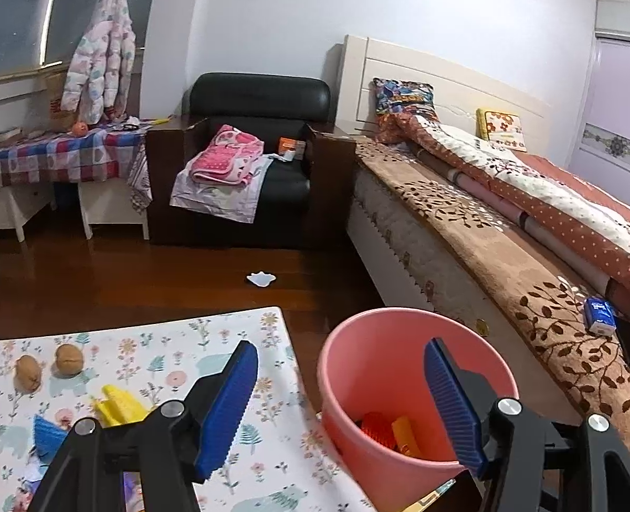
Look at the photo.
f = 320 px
Say the depth of the spot at pixel (289, 148). Round it.
157 centimetres
Which of the spot at pixel (176, 146) or the spot at pixel (195, 345) is the shorter distance from the camera?
The spot at pixel (195, 345)
In terms of depth, which comes first from the camera: the spot at pixel (413, 185) or the spot at pixel (150, 95)?
The spot at pixel (413, 185)
depth of the spot at pixel (564, 361)
Round it.
38 centimetres
Give me the range from the camera to the spot at pixel (329, 464). Round it.
24 centimetres
